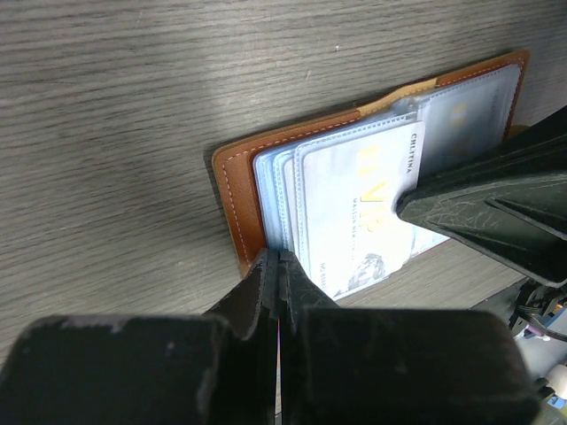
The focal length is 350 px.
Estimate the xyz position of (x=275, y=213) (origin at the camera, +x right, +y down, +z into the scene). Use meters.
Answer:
(-0.004, 0.000, 0.134)

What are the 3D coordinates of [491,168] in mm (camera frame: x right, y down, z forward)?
(86, -19, 143)

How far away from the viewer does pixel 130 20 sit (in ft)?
0.292

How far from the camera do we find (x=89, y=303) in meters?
0.125

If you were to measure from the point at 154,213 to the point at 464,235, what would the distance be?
13.1cm

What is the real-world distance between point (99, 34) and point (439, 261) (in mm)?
224

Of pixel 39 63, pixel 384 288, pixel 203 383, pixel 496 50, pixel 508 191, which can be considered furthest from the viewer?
pixel 384 288

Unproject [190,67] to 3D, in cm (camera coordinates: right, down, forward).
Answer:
(-2.8, -4.3, 10.1)

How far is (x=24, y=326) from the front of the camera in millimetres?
118

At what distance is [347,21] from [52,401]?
0.126 m

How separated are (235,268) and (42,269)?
0.069 metres

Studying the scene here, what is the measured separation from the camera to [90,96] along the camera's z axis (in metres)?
0.093

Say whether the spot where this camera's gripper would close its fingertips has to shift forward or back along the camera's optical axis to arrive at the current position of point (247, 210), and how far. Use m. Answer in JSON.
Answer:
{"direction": "back", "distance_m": 0.018}

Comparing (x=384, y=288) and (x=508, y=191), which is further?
(x=384, y=288)

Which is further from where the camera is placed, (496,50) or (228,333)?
(496,50)

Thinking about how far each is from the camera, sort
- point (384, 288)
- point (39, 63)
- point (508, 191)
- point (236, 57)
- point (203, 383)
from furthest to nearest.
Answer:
point (384, 288), point (508, 191), point (236, 57), point (39, 63), point (203, 383)

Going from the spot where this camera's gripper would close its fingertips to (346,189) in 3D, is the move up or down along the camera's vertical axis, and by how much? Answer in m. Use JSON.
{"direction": "up", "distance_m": 0.028}

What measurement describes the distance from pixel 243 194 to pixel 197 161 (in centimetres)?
2.0

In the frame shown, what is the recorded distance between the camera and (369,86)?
13.4 cm

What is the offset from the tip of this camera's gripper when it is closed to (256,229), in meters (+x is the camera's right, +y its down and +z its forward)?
(-0.008, -0.012, -0.012)

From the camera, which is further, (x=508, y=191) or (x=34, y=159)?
(x=508, y=191)

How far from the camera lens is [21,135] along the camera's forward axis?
0.297ft

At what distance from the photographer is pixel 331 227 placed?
14.8 cm

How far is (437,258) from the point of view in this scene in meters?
0.229

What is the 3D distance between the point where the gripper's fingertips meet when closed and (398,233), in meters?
0.063

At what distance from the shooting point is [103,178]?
10.6 centimetres

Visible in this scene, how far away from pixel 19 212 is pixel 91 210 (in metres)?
0.018
